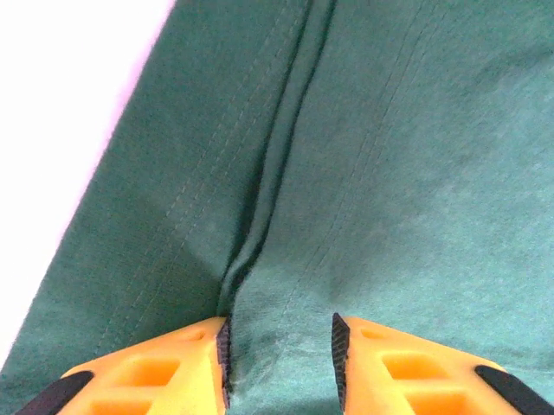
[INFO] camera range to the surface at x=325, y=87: 8 cm.
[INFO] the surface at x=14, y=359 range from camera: 8 cm.
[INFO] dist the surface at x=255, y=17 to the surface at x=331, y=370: 10 cm.
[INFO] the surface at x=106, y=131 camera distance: 7 cm.
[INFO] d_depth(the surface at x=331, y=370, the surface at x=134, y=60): 5 cm.
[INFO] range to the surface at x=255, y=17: 6 cm.
